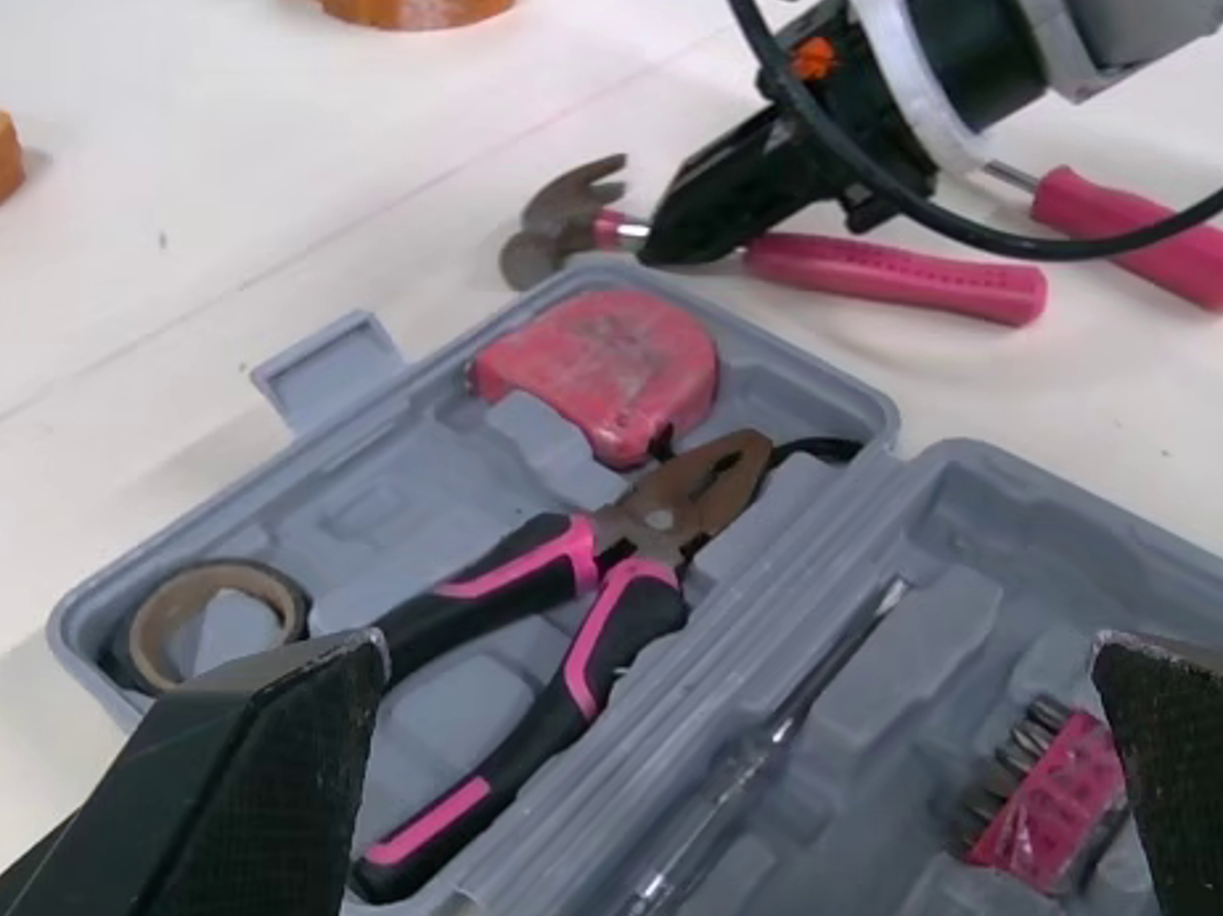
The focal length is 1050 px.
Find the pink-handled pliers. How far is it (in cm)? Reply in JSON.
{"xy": [628, 626], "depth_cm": 24.4}
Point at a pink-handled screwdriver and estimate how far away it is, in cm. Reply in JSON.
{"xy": [1211, 266], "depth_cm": 35.6}
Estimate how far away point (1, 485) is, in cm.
28.2
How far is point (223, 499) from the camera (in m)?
0.261
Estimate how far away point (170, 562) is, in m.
0.252
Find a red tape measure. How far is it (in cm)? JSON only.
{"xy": [596, 374], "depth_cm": 29.3}
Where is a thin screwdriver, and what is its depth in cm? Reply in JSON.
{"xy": [726, 800], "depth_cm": 22.2}
